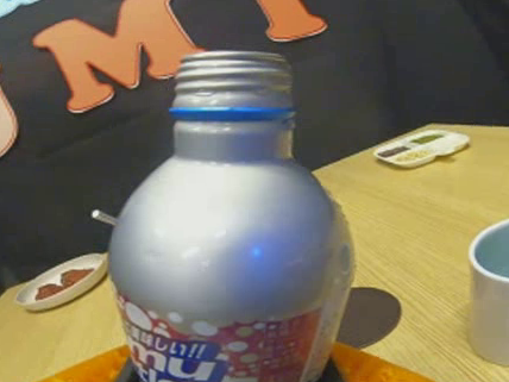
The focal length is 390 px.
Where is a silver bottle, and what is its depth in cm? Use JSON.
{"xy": [231, 262], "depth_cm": 8.2}
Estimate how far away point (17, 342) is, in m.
0.476
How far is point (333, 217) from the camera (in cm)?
9.4
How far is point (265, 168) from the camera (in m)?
0.091
